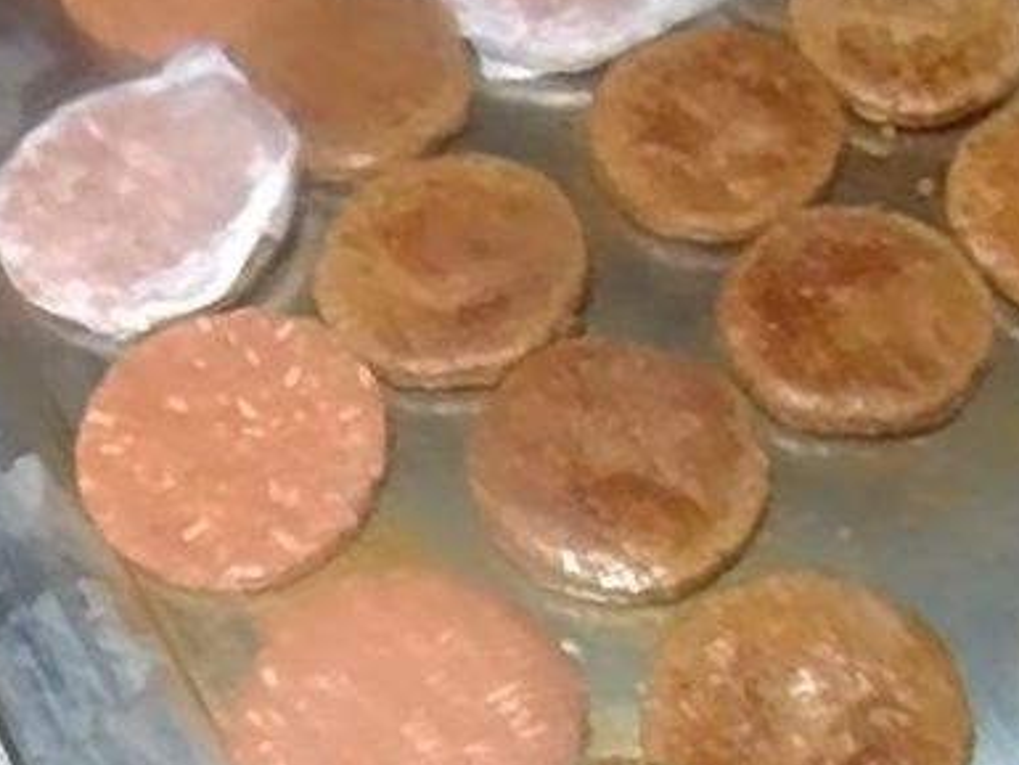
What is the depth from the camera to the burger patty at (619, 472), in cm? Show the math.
Edge pixels: (467, 470), (769, 470)
True size parallel to the image plane ≈ 10.0 cm
Apparent size = 769 - 467 = 302 px
Focal length ≈ 1760 px
Depth = focal length * true size / apparent size = 1760 * 10.0 / 302 = 58.3 cm
